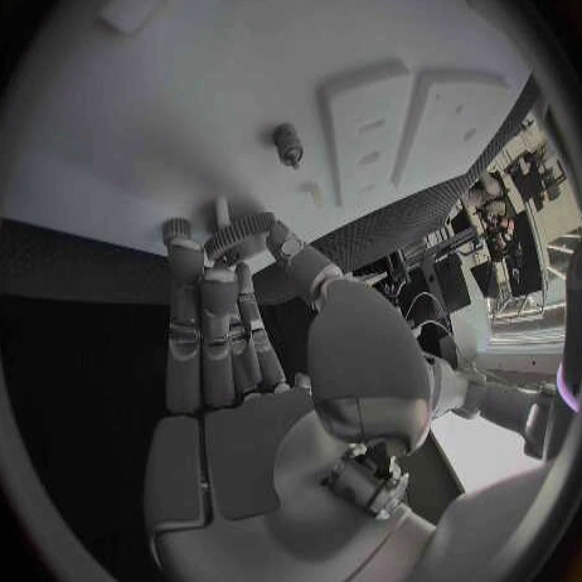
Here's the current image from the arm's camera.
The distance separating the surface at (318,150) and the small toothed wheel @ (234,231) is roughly seventy millimetres.
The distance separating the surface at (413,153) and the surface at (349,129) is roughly eighty-five millimetres.
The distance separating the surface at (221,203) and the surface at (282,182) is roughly forty-six millimetres.
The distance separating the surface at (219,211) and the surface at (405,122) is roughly one hundred thirty-nine millimetres.
